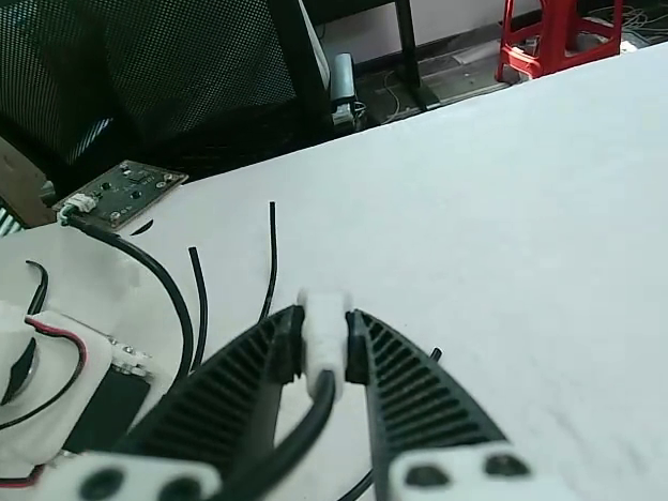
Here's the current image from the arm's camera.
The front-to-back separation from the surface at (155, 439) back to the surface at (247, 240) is 0.295 metres.
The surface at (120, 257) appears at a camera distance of 0.403 metres.
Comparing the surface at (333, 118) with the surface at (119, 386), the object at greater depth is the surface at (333, 118).
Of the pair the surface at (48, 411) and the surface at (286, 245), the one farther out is the surface at (286, 245).
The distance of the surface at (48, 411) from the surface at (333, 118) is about 0.568 metres.
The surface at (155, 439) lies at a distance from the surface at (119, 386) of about 0.208 metres.
